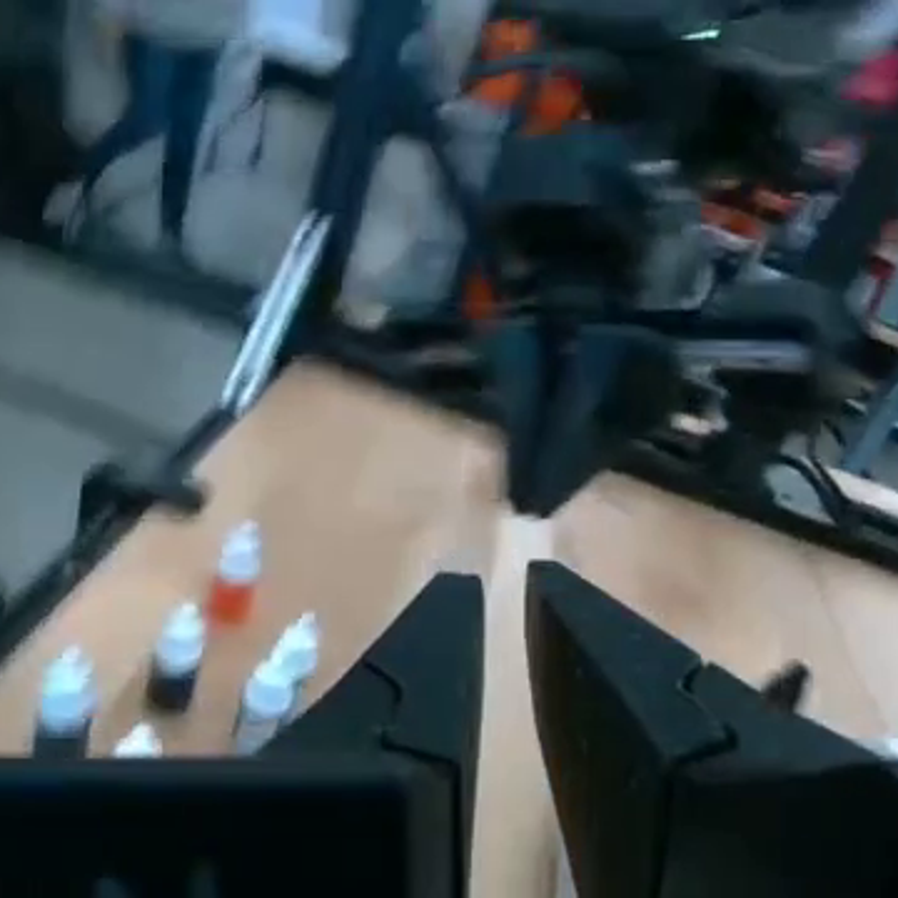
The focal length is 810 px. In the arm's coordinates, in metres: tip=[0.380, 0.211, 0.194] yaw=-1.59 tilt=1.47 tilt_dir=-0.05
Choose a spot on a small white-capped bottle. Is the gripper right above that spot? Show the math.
Small white-capped bottle: at (180, 647)
Going straight down, the gripper lands: below the image
Gap right in the image ≈ -0.064 m
Gap up in the image ≈ 0.151 m
Image right, in the arm's axes = (cos(yaw), sin(yaw)) = (cos(-1.59), sin(-1.59)) = (-0.019, -1.000)
Image up, in the arm's axes = (-sin(yaw), cos(yaw)) = (1.000, -0.019)
Move = gap right × image right + gap up × image up = -0.064 × (-0.019, -1.000) + 0.151 × (1.000, -0.019) = (0.152, 0.061) m
Goal = tip + move = (0.380, 0.211) + (0.152, 0.061) = (0.532, 0.272) m
Length of the move = √(0.152² + 0.061²) = 0.164 m
Lined up (within 0.02 m)? 0.164 ≥ 0.02, so no
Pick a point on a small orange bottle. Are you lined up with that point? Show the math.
Small orange bottle: at (230, 602)
Going straight down, the gripper lands: below the image
Gap right in the image ≈ -0.054 m
Gap up in the image ≈ 0.206 m
Image right, in the arm's axes = (cos(yaw), sin(yaw)) = (cos(-1.59), sin(-1.59)) = (-0.019, -1.000)
Image up, in the arm's axes = (-sin(yaw), cos(yaw)) = (1.000, -0.019)
Move = gap right × image right + gap up × image up = -0.054 × (-0.019, -1.000) + 0.206 × (1.000, -0.019) = (0.207, 0.050) m
Goal = tip + move = (0.380, 0.211) + (0.207, 0.050) = (0.587, 0.261) m
Length of the move = √(0.207² + 0.050²) = 0.213 m
Lined up (within 0.02 m)? 0.213 ≥ 0.02, so no
